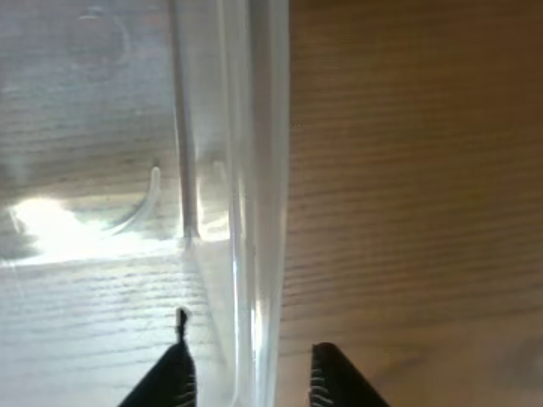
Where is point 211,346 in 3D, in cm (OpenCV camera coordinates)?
(-2.7, 6.3, 21.5)

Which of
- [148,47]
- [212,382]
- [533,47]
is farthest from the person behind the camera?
[212,382]

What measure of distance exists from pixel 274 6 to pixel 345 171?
6.8 centimetres

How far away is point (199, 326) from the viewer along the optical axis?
21.0 cm

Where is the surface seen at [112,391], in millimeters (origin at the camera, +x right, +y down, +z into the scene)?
(-72, 84, 215)

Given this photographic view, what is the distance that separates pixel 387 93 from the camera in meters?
0.18

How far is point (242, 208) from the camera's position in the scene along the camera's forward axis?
0.19 metres

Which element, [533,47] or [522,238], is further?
[522,238]

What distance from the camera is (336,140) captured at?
7.40 inches

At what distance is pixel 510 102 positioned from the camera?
7.73 inches

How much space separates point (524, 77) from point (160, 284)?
0.17 m

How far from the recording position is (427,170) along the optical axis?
0.20 m

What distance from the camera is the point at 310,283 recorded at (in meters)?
0.21

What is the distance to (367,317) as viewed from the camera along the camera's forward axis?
0.742 ft

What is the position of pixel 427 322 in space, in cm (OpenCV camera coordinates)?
(7.4, 5.7, 23.5)

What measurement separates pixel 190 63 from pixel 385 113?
0.08 meters

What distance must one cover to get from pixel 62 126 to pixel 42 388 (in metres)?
0.12

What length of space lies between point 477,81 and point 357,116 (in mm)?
49

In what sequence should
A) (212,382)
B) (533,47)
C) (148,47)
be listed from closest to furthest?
(148,47), (533,47), (212,382)

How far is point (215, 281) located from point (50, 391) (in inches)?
3.51

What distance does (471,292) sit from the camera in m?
0.23

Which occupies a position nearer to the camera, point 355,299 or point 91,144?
point 91,144
